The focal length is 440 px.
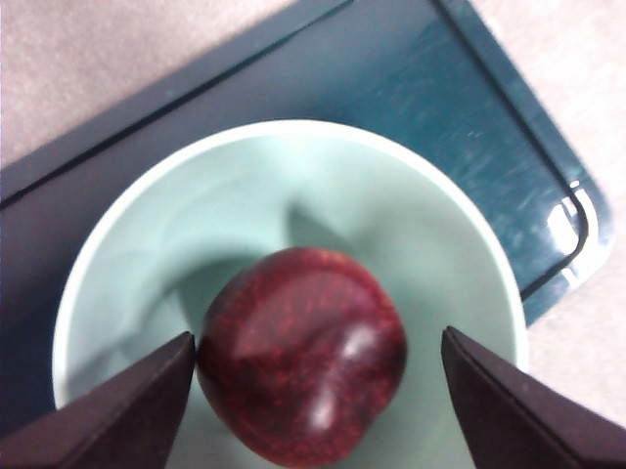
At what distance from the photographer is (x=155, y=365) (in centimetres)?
10.1

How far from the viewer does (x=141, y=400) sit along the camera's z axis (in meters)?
0.09

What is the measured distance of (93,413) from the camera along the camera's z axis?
0.08m

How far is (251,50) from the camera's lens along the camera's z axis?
0.587 feet

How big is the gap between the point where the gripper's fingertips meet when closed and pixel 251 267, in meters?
0.03

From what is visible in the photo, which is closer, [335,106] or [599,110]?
[335,106]

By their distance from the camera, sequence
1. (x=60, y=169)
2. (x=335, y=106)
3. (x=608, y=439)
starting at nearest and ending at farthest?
(x=608, y=439) < (x=60, y=169) < (x=335, y=106)

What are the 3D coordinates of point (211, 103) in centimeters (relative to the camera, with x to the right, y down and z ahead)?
(-4.3, -5.2, 17.4)

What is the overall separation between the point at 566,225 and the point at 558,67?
75 mm

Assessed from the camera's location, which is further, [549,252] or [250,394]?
[549,252]

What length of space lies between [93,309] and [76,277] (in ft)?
0.04

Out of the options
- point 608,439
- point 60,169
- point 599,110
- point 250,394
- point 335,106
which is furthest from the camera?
point 599,110

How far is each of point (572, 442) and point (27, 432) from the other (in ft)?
0.30

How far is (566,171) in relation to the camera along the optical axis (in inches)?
7.60

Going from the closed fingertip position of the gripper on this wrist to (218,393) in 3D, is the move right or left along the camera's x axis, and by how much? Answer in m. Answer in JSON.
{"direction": "left", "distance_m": 0.027}

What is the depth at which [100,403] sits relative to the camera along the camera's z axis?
8.5 cm

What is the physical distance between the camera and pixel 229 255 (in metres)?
0.17

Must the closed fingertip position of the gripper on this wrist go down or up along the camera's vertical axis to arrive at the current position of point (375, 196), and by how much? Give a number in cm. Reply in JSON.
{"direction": "up", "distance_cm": 4.2}

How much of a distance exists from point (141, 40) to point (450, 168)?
13.5cm

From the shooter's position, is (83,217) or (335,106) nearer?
(83,217)

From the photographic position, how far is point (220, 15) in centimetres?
18.2

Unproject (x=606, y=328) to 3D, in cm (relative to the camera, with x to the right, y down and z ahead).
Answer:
(12.6, 4.1, 19.6)

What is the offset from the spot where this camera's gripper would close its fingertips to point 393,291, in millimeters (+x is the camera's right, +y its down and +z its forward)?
(26, -9, 38)

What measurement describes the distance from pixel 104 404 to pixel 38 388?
0.09 m

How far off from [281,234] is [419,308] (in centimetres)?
5.8

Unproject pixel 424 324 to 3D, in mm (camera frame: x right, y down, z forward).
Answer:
(35, 30, 150)

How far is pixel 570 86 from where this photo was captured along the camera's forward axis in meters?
0.21
